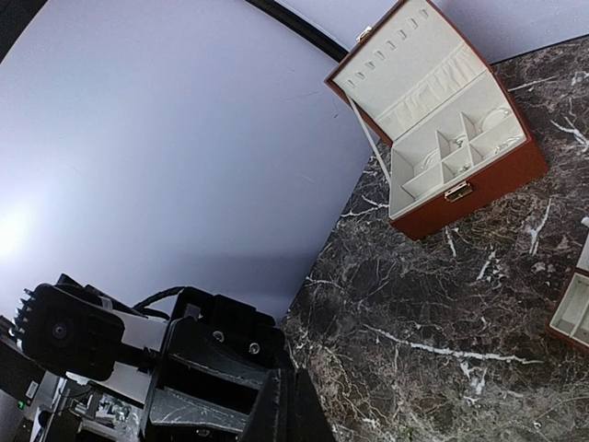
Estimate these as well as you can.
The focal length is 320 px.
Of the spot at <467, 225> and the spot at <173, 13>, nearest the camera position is the spot at <467, 225>.
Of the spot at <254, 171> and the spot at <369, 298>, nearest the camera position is the spot at <369, 298>.
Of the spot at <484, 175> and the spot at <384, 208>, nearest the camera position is the spot at <484, 175>.
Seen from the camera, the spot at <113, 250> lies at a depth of 24.5 in.
